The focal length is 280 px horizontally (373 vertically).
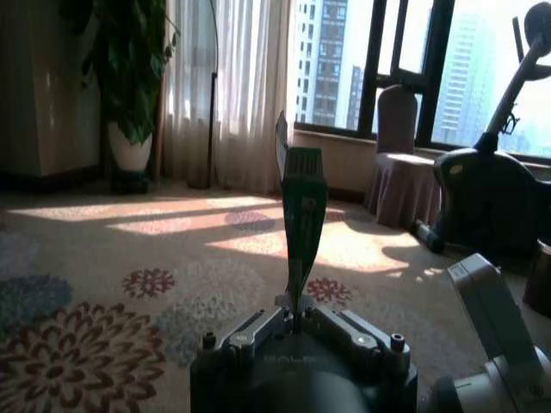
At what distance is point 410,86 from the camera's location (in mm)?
2567

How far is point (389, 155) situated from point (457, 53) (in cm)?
103.4

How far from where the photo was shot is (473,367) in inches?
38.48

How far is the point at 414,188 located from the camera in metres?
2.230

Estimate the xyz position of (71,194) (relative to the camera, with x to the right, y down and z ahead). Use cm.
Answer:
(-154.2, -7.9, 206.8)

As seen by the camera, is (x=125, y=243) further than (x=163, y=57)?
No

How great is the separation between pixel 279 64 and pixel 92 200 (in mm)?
1730

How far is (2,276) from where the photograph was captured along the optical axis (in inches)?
44.22

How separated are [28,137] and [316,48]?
7.761 feet

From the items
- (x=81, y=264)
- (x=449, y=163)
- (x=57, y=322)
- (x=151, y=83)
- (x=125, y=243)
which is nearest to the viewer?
(x=57, y=322)

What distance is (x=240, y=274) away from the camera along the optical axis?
1354mm

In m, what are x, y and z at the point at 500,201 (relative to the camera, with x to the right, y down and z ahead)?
(1.534, -0.038, 1.922)

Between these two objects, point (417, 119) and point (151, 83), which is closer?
point (151, 83)

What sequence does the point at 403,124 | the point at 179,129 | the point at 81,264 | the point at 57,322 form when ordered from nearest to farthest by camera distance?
the point at 57,322, the point at 81,264, the point at 403,124, the point at 179,129

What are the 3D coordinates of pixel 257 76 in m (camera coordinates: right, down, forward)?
(-0.193, -0.919, 2.578)

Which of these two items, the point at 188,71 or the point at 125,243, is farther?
the point at 188,71

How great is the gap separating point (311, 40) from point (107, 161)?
2.106 metres

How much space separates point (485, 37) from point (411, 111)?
885mm

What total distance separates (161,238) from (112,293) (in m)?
0.509

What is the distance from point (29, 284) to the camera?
3.603 ft

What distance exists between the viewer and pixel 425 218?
226.6cm

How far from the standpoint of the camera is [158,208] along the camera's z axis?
2040 mm

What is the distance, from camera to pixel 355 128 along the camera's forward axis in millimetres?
2785
